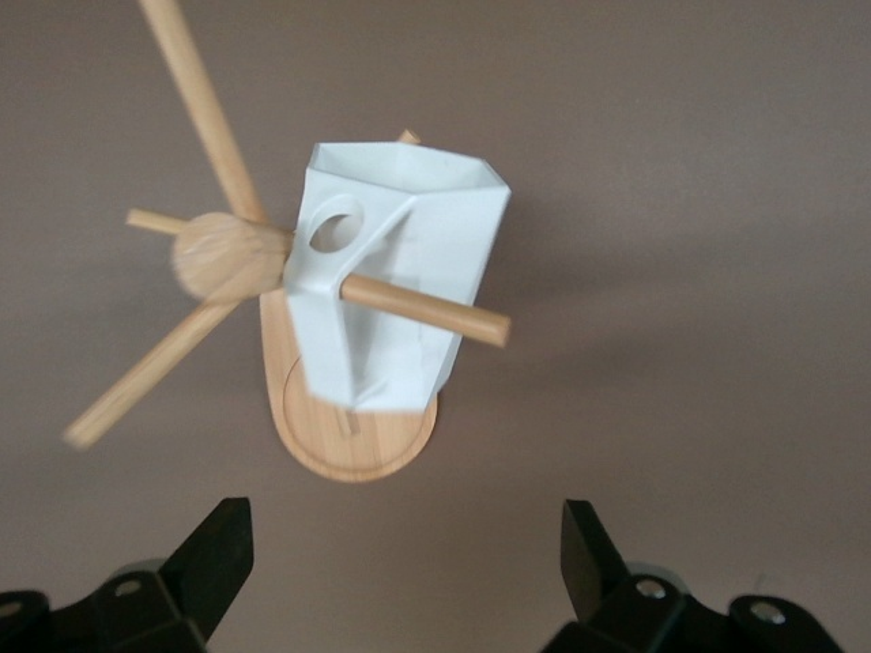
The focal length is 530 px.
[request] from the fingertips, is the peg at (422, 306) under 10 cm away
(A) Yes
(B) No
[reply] A
